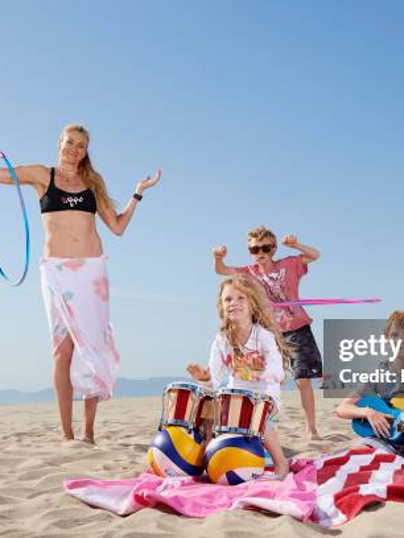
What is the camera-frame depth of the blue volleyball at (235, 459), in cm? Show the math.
Edges: (204, 459), (266, 459)
Actual size across the line of sight: about 32.7 cm
Size in the image = 266 - 204 = 62 px
Focal length: about 710 px
Distance = focal length * actual size / size in the image = 710 * 32.7 / 62 = 374.5 cm
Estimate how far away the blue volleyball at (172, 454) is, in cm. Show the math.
Edges: (147, 451), (204, 451)
Actual size across the line of sight: about 31.0 cm
Size in the image = 204 - 147 = 57 px
Distance = focal length * actual size / size in the image = 710 * 31.0 / 57 = 386.1 cm
